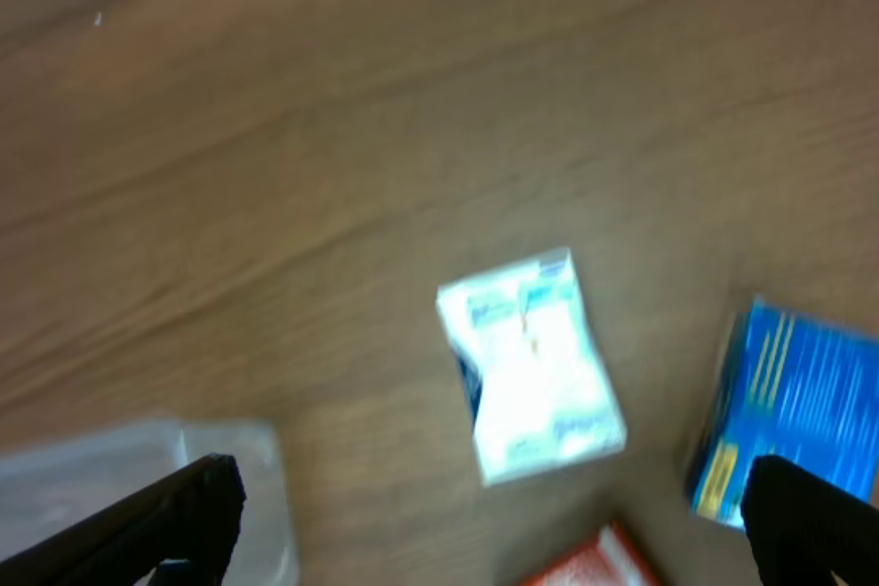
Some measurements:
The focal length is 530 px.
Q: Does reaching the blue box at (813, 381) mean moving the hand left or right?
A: right
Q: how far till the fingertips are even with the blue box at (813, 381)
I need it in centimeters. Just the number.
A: 15.7
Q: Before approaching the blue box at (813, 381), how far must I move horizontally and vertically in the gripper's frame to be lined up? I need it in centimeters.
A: 16.9 right, then 8.4 down
